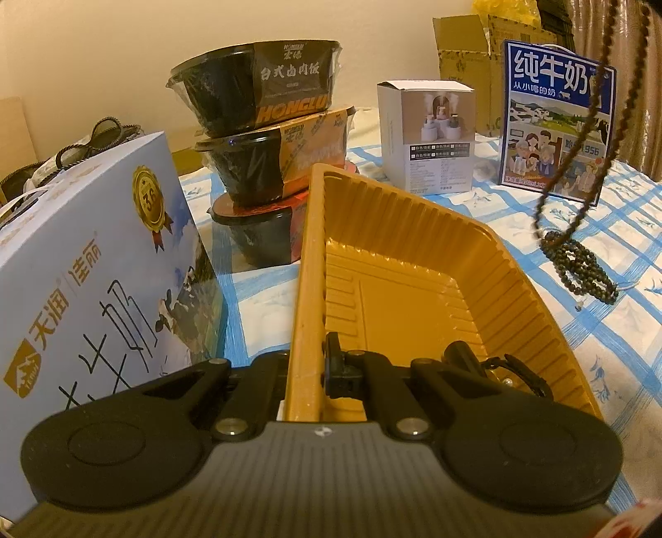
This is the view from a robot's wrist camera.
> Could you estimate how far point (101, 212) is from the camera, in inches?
Around 4.9in.
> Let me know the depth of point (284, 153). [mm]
About 303mm from the camera.
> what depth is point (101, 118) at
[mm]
Approximately 846mm.
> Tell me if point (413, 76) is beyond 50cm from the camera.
yes
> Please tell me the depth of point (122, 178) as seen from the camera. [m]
The camera is 0.150m from point (122, 178).
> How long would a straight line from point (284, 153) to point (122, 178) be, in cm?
Somewhere around 18.4cm.
